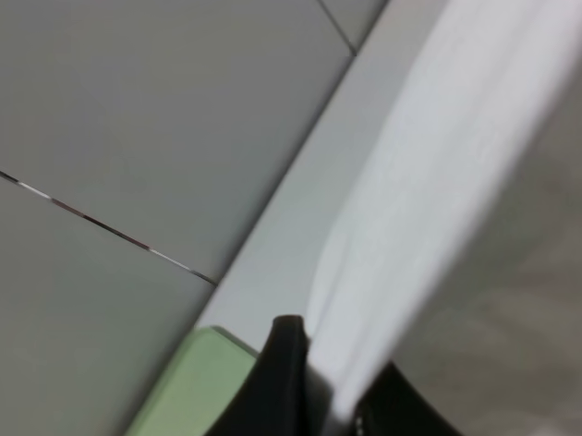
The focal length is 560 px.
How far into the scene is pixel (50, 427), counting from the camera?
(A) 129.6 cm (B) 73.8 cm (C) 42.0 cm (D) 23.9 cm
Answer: B
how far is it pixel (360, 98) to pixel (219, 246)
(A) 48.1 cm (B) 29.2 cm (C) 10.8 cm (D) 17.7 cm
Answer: B
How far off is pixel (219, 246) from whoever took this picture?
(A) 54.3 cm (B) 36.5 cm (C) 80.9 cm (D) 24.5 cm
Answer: C
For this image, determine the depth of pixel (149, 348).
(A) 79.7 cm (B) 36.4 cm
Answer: A
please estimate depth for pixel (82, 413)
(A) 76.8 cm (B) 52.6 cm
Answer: A
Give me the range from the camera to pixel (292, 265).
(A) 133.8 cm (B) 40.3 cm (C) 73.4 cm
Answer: C
